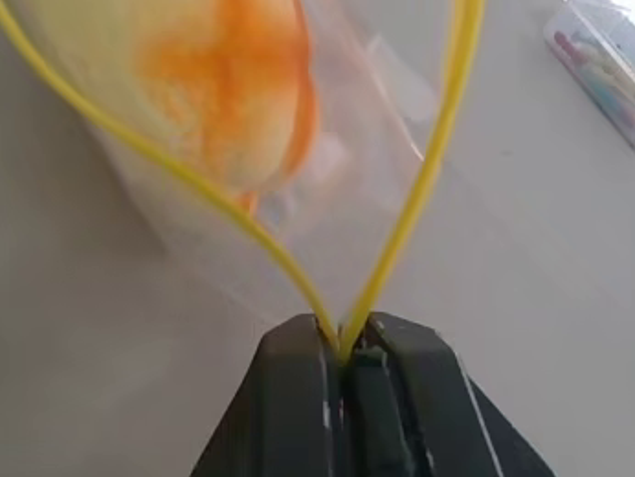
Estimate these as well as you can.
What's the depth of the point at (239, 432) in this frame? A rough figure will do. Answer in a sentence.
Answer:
The scene depth at the point at (239, 432) is 3 in.
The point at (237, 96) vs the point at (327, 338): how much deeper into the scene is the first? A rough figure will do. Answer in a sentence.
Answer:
Subtracting the depth of the point at (327, 338) from that of the point at (237, 96) gives 1 in.
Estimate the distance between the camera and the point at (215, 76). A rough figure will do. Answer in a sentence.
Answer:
The camera is separated from the point at (215, 76) by 5 in.
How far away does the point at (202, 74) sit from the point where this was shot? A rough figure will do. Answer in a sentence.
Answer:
In camera coordinates, the point at (202, 74) has a depth of 5 in.
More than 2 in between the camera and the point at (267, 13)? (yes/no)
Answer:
yes
